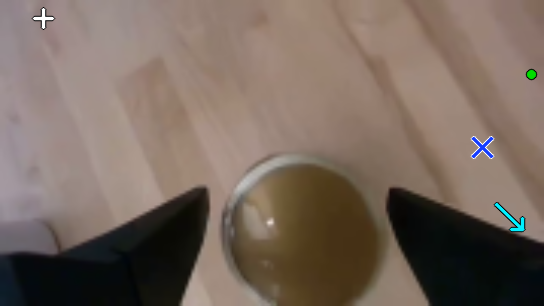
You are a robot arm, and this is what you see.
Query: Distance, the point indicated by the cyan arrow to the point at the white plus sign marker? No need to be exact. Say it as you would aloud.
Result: Sixteen inches.
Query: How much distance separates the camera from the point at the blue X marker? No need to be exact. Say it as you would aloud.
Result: Seven inches.
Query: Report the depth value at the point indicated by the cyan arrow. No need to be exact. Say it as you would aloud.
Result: Seven inches.
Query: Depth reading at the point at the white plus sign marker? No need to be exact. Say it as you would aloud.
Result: Ten inches.
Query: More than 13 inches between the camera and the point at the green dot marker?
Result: No.
